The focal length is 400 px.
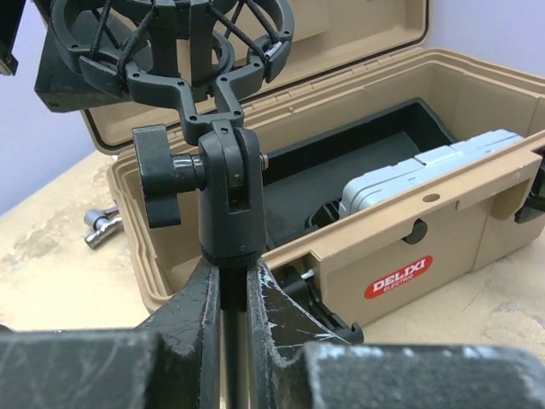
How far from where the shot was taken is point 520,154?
1.117 ft

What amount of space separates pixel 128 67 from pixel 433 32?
0.533 metres

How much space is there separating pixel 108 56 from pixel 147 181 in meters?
0.063

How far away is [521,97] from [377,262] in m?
0.252

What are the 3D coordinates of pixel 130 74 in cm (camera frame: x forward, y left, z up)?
(13.1, 4.7, 4.3)

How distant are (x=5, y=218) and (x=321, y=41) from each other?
0.615 metres

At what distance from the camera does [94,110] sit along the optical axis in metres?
0.405

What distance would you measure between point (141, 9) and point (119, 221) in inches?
20.17

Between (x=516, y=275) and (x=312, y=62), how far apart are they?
0.339m

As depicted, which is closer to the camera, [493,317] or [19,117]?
[493,317]

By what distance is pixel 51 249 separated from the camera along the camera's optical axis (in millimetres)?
595

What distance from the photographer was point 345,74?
510 millimetres

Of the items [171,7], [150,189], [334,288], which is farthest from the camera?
[334,288]

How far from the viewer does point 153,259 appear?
1.028ft

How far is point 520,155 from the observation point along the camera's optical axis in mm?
339

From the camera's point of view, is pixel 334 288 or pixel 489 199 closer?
pixel 334 288

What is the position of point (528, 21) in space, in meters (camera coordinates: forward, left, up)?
(0.510, -0.306, 0.219)

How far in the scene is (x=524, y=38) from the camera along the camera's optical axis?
522mm

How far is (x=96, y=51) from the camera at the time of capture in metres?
0.135

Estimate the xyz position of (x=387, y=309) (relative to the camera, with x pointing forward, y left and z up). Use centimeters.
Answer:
(42.2, -11.8, -10.9)

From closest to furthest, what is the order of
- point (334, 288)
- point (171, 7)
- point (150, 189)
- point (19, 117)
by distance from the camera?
point (150, 189) → point (171, 7) → point (334, 288) → point (19, 117)

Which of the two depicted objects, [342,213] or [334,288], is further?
[342,213]

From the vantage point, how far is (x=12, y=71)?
0.195 m
